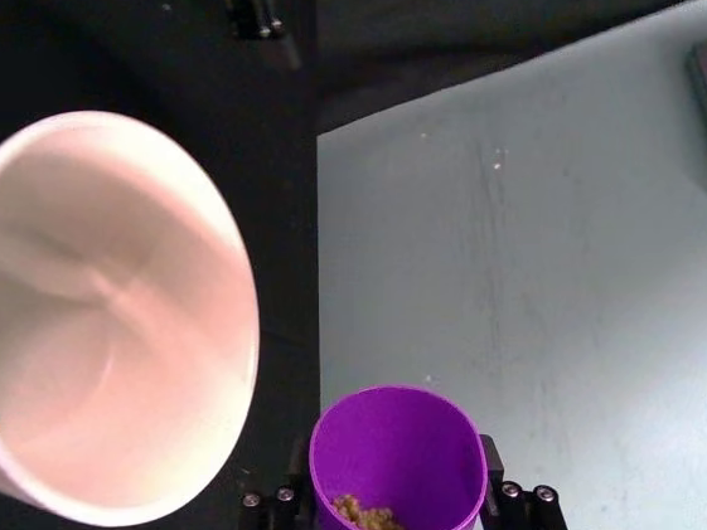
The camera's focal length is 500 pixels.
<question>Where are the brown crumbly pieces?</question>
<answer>They are inside the purple cup held by the gripper.</answer>
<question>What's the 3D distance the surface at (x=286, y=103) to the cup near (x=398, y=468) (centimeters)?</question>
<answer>40.4 centimeters.</answer>
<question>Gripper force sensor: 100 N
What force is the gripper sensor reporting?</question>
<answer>100 N</answer>
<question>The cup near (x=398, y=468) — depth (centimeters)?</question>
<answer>16.5 centimeters.</answer>
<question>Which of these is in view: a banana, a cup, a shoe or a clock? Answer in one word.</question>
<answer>Cup</answer>
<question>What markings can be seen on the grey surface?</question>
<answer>It has faint dark streaks and a few small pale specks.</answer>
